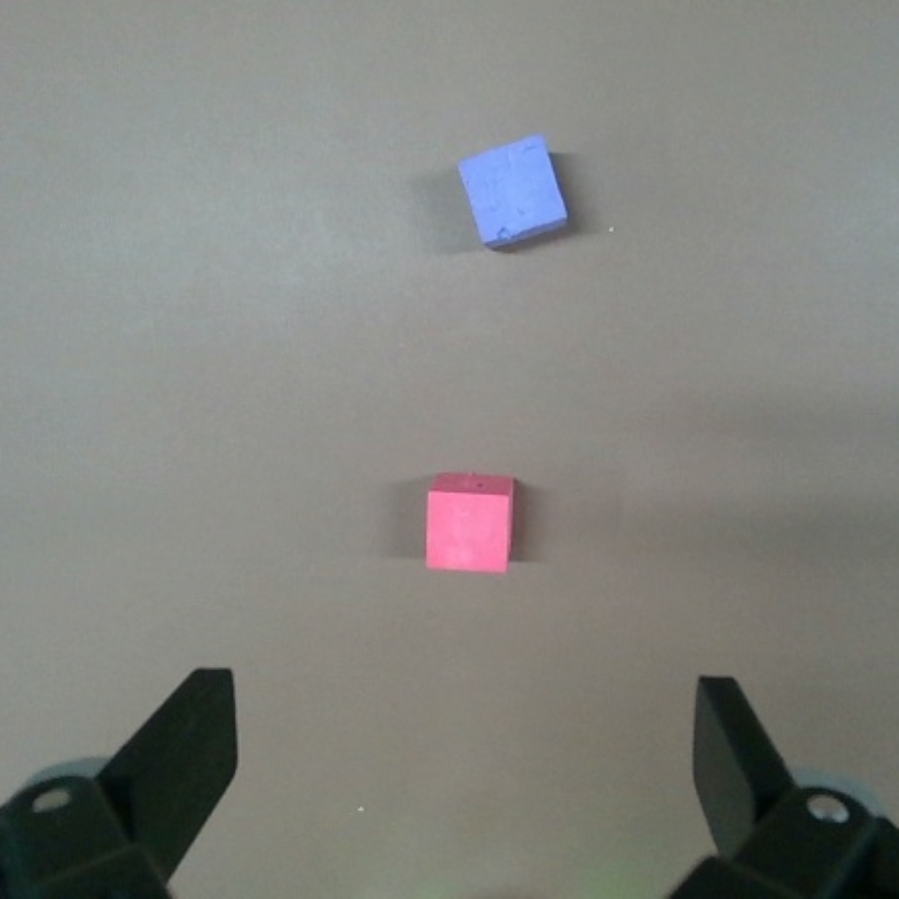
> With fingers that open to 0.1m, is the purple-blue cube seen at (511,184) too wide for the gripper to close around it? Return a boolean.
False
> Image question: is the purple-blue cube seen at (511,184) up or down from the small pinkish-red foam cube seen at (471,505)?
up
